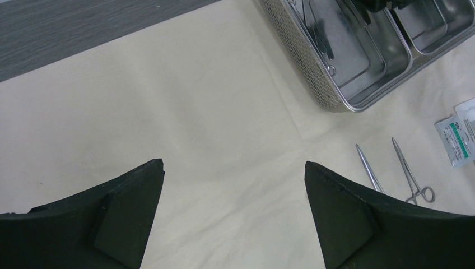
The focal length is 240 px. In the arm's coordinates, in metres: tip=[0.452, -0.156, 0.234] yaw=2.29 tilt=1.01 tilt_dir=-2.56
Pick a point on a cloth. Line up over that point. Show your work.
Cloth: at (190, 88)
Where the gripper would land: (205, 164)
Gap right in the image: about -0.024 m
Gap up in the image: about 0.111 m
Image right, in the arm's axes = (cos(yaw), sin(yaw)) = (cos(2.29), sin(2.29)) = (-0.659, 0.752)
Image up, in the arm's axes = (-sin(yaw), cos(yaw)) = (-0.752, -0.659)
Move = gap right * image right + gap up * image up = -0.024 * (-0.659, 0.752) + 0.111 * (-0.752, -0.659) = (-0.068, -0.091) m
New position = tip + move = (0.452, -0.156) + (-0.068, -0.091) = (0.384, -0.247) m
Distance to move = sqrt((-0.068)^2 + (-0.091)^2) = 0.114 m
Already lined up (within 0.02 m)? 0.114 >= 0.02, so no
